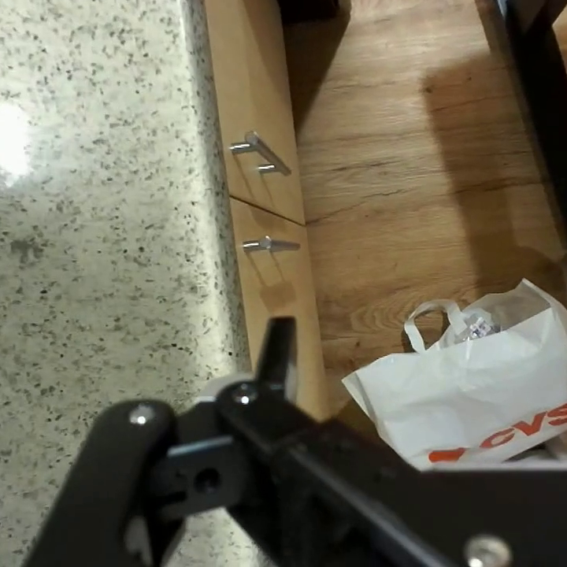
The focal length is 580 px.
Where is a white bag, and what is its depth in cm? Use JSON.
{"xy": [465, 400], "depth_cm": 89.6}
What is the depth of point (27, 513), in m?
0.35
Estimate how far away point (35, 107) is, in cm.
34.0
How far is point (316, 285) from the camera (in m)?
1.18
